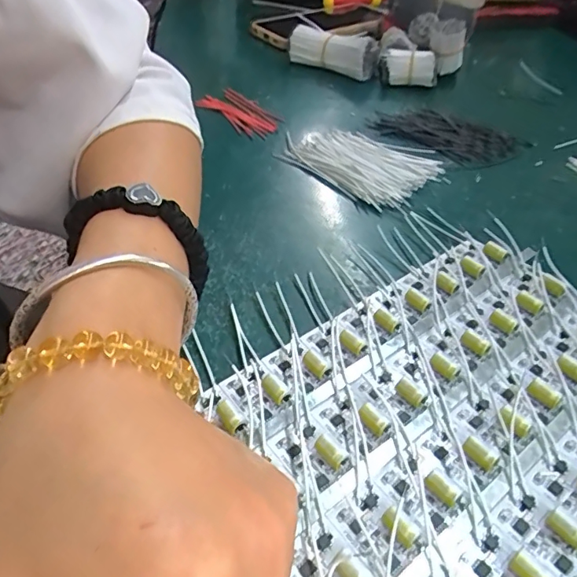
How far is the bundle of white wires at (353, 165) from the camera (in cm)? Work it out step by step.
Edge pixels: (286, 132), (429, 181)
Actual size ≈ 11.4 cm
Size in pixels = √((429 − 286)² + (181 − 132)²) = 151 px
Focal length ≈ 490 px
Distance = focal length × actual size / size in pixels = 490 × 11.4 / 151 = 37.0 cm
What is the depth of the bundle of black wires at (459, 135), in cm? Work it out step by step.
Edge pixels: (376, 113), (515, 155)
Actual size ≈ 12.0 cm
Size in pixels = √((515 − 376)² + (155 − 113)²) = 145 px
Distance = focal length × actual size / size in pixels = 490 × 12.0 / 145 = 40.6 cm
